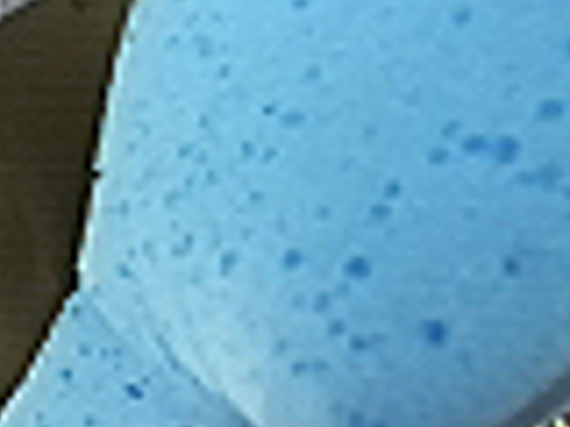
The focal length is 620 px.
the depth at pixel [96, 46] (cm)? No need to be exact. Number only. 30
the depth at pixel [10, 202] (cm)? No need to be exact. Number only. 38
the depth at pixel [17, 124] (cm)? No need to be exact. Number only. 35
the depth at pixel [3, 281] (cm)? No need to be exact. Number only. 40
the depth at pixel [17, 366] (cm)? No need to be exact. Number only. 41
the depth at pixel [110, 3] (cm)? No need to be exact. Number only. 29
